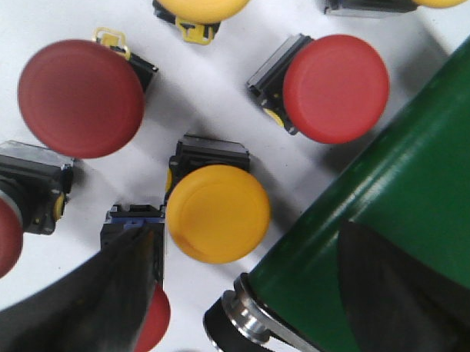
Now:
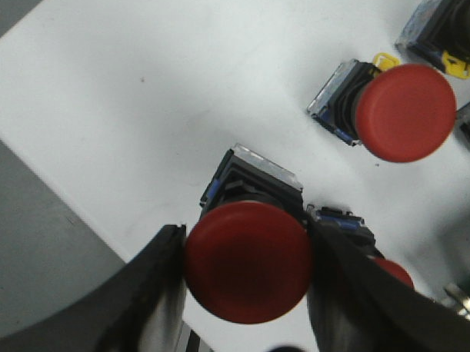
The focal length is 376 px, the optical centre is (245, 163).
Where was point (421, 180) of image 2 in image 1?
hidden
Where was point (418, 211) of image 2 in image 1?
hidden
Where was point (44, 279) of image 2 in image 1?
hidden
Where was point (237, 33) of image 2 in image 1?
out of view
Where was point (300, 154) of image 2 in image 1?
hidden
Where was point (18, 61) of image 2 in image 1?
out of view
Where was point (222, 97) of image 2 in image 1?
out of view
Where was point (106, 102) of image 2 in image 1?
out of view
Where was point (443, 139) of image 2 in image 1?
[133, 122]
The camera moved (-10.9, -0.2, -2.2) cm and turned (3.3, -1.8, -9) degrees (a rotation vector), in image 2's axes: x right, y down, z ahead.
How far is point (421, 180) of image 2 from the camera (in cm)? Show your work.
Same point in image 1: hidden, so can't triangulate
Depth by eye: about 23.3 cm
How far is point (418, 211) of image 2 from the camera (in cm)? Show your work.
Same point in image 1: hidden, so can't triangulate
Depth by eye: about 23.8 cm
